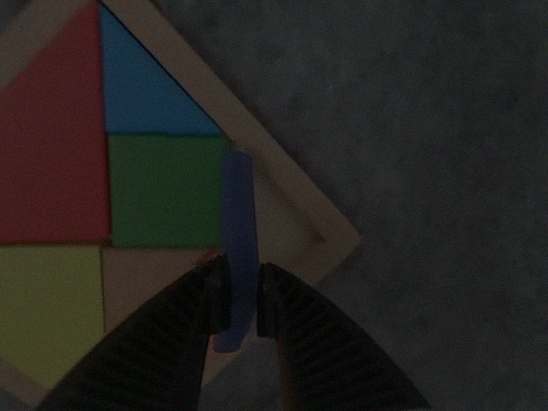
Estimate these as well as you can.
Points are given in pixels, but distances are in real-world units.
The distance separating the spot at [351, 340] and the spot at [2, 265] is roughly 4.3 in.
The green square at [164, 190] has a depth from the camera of 5.9 in.
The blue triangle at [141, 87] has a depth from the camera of 5.5 in.
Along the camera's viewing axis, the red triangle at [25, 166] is 5.4 in out.
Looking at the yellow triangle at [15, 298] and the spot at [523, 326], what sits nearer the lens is the yellow triangle at [15, 298].
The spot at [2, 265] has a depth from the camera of 5.7 in.
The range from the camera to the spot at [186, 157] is 5.9 in.
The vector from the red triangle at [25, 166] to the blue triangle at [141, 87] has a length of 1.6 in.
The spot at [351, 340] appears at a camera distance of 3.9 in.
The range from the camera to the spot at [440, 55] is 6.5 in.
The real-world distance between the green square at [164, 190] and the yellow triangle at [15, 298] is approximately 2.2 in.
